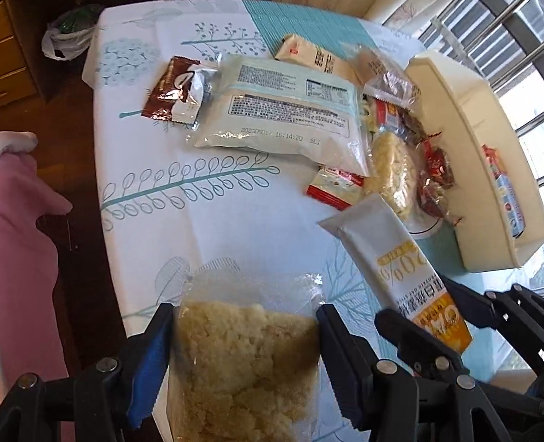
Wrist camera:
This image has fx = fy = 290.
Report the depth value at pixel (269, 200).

Around 0.248 m

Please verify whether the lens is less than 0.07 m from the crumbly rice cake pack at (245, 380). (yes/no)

No

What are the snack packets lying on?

A white cloth with blue patterns

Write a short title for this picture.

Gripper Among Scattered Snacks

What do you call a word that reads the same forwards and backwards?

A palindrome

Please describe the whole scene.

Several packaged snacks lie on a white cloth with blue patterns, with an open container tipped on its side at the right. Black gripper parts reach in from the bottom, around a clear pack of pale, crumbly food. Something pink is at the left, by a dark brown surface.

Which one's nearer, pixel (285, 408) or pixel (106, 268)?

Pixel (285, 408)

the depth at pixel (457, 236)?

Around 0.321 m

